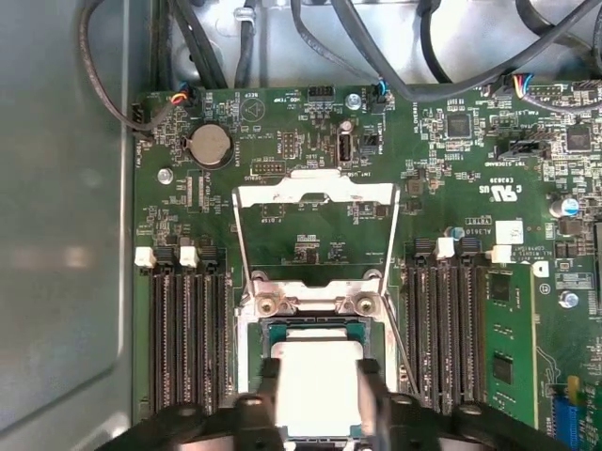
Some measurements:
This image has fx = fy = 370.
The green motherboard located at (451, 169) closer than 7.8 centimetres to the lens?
No.

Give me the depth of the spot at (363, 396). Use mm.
134 millimetres.

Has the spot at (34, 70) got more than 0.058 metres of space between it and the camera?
Yes.

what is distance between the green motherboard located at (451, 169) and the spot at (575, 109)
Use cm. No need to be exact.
6 centimetres.

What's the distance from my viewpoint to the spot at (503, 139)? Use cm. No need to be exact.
18 centimetres.

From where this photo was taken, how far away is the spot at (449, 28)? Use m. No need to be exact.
0.20 metres.

